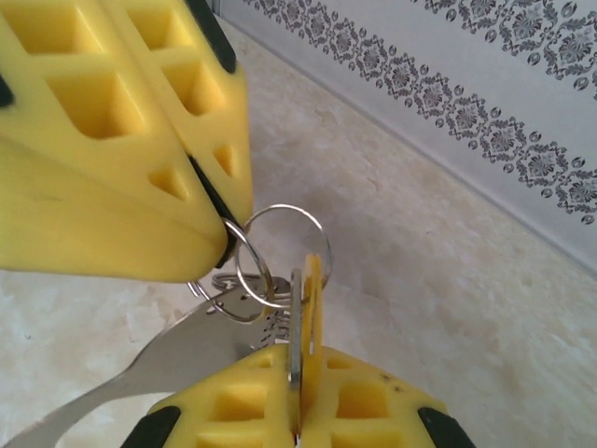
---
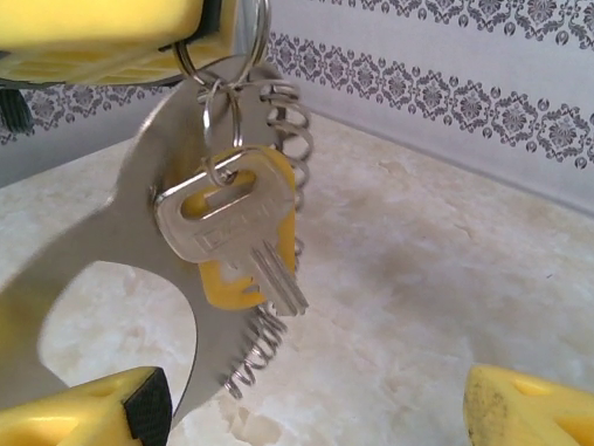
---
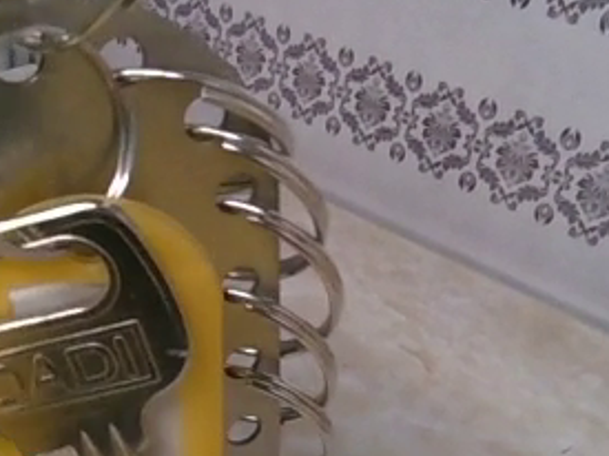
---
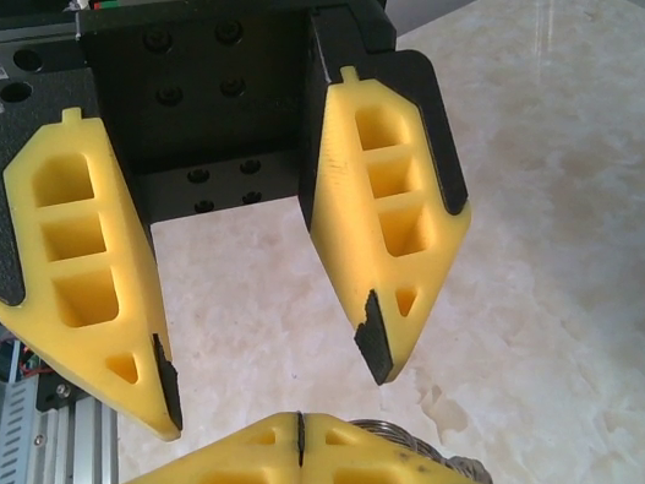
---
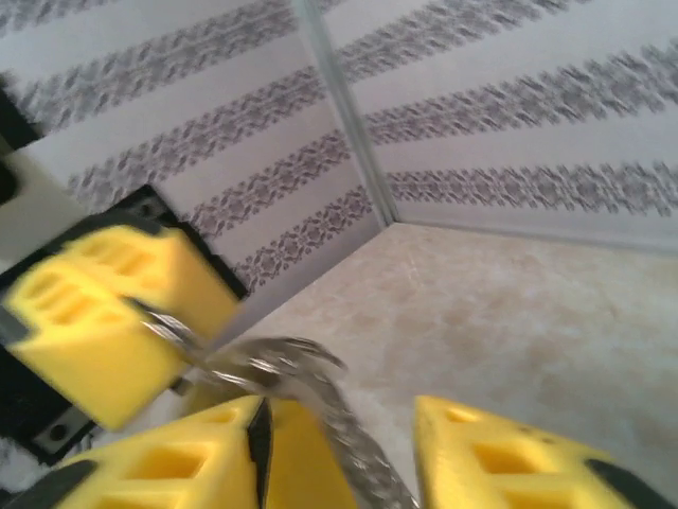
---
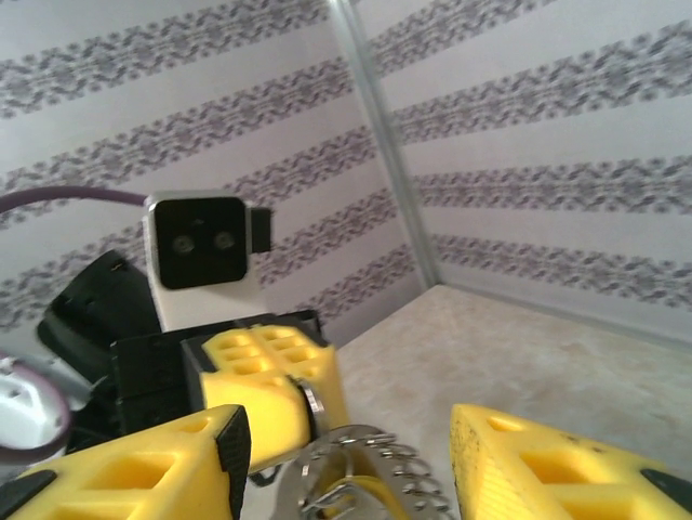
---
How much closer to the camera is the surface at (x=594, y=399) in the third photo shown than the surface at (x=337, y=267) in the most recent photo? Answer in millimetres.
363 mm.
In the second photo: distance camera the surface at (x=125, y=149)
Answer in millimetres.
About 704 mm.
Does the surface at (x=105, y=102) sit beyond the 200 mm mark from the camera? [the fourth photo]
No.
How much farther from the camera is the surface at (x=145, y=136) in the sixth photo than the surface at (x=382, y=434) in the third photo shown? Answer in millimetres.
218 mm.
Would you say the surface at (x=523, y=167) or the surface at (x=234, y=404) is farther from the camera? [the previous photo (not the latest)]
The surface at (x=523, y=167).
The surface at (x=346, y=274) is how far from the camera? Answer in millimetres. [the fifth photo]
About 818 mm.
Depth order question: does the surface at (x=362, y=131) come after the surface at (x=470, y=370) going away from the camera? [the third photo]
Yes.
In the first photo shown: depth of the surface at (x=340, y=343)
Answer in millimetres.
About 356 mm.
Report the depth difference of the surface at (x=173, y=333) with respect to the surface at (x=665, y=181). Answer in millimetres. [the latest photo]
About -301 mm.
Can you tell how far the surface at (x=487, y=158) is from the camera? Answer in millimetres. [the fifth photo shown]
About 687 mm.
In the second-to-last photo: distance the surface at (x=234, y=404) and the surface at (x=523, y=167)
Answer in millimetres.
About 659 mm.
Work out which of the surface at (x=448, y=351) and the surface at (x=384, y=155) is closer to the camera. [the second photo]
The surface at (x=448, y=351).
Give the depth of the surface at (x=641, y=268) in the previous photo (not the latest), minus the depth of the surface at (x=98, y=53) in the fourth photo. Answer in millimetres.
398 mm.
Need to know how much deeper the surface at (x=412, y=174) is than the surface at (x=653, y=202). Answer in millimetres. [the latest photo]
About 377 mm.
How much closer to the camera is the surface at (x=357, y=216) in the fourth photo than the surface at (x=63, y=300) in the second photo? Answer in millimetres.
350 mm.
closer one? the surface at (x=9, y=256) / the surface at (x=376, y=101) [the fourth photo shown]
The surface at (x=9, y=256).
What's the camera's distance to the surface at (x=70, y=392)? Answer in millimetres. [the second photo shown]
About 80 mm.
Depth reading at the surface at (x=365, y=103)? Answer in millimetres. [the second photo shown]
About 730 mm.
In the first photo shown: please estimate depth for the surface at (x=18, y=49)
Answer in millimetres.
About 48 mm.
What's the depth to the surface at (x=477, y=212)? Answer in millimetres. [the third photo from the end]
About 472 mm.
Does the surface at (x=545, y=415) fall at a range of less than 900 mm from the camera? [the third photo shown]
Yes.
